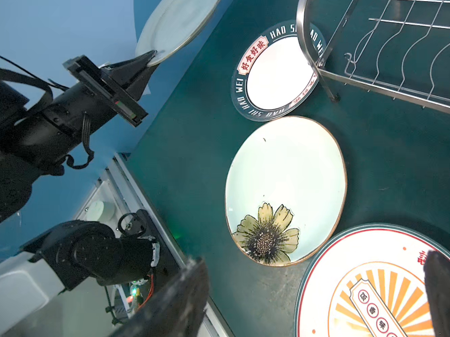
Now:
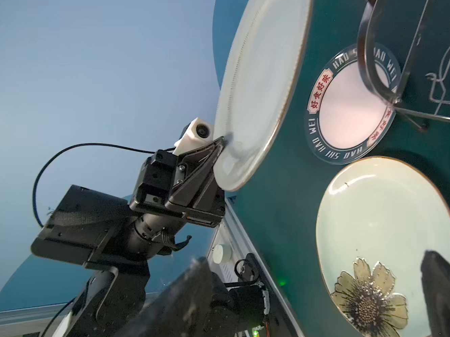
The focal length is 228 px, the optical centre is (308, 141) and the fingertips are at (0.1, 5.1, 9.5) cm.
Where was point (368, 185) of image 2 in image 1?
[283, 140]
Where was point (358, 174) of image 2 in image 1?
[276, 131]
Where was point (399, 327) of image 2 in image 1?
[289, 252]
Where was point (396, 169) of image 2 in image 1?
[309, 127]
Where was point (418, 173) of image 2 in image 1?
[326, 131]
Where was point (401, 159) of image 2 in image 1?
[315, 119]
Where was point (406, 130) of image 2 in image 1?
[322, 99]
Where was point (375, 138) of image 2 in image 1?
[297, 102]
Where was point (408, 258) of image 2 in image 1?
[306, 200]
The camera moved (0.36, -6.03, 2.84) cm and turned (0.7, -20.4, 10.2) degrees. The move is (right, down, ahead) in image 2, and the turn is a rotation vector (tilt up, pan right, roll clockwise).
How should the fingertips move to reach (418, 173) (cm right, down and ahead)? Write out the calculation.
Match in image 1: (326, 131)
Lens distortion: small
Corrected for the turn = (326, 131) rotated by (-0.7, 20.4, -10.2) degrees = (411, 122)
Shift in y = 122 - 173 = -51 px
Pixels from centre = 122 - 141 = -19 px
Depth = (focal length × move down - pixels from centre × move ahead) / shift = (228 × (-6.03) - (-19) × 2.84) / (-51) = (-1374.84 - (-53.96)) / (-51) = -1320.88 / (-51) = 25.9 cm
Right of the camera ≈ 12.5 cm
Down from the camera ≈ 3.4 cm
Offset = (right, down, depth) - fingertips = (12.5, 3.4, 25.9) - (0.1, 5.1, 9.5) = (12.4, -1.7, 16.4) cm
Would the fingertips close on that exact spot? no
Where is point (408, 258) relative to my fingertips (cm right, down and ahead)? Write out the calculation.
Match in image 1: (306, 200)
Lens distortion: small
Corrected for the turn = (306, 200) rotated by (-0.7, 20.4, -10.2) degrees = (402, 199)
Shift in y = 199 - 258 = -59 px
Pixels from centre = 199 - 141 = 58 px
Depth = (focal length × move down - pixels from centre × move ahead) / shift = (228 × (-6.03) - 58 × 2.84) / (-59) = (-1374.84 - 164.72) / (-59) = -1539.56 / (-59) = 26.1 cm
Right of the camera ≈ 11.5 cm
Down from the camera ≈ 12.6 cm
Offset = (right, down, depth) - fingertips = (11.5, 12.6, 26.1) - (0.1, 5.1, 9.5) = (11.4, 7.5, 16.6) cm
Would the fingertips close on that exact spot? no
